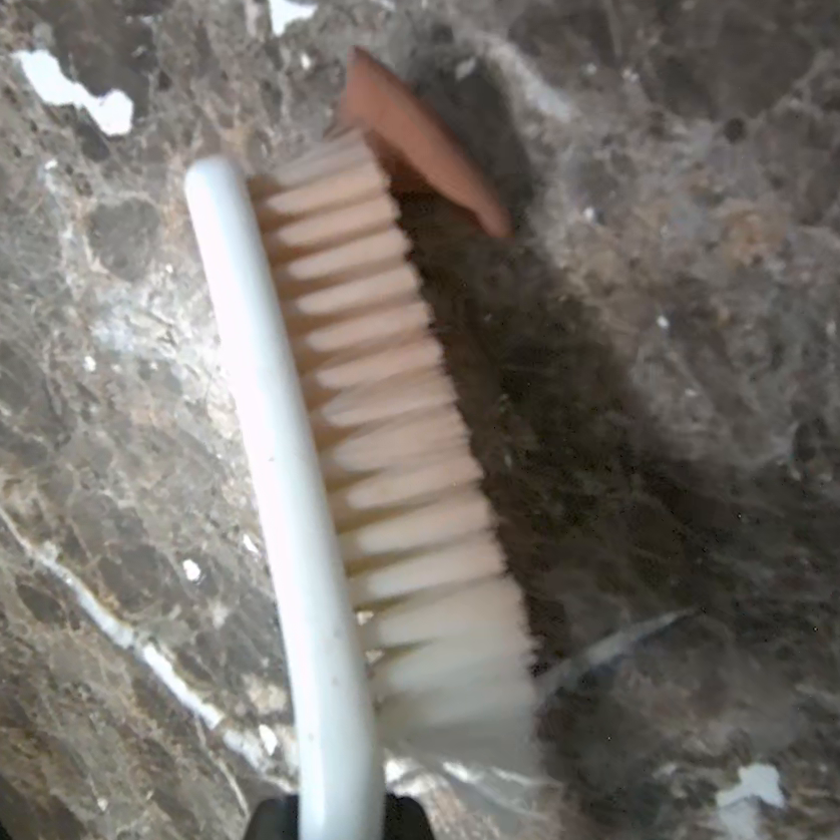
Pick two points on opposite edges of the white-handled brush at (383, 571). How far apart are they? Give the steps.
Actual span: about 2.9 cm
Endpoints: (273, 586), (503, 555)
Apparent span = sqrt((503 - 273)^2 + (586 - 555)^2) = 232 px
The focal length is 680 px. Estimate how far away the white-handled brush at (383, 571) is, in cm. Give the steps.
Depth = focal length * actual span / apparent span = 680 * 2.9 / 232 = 8.5 cm
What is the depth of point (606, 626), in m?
0.12
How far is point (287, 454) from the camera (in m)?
0.09
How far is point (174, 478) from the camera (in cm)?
14.7
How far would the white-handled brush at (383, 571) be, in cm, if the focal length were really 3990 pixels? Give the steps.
Depth = focal length * actual span / apparent span = 3990 * 2.9 / 232 = 49.9 cm
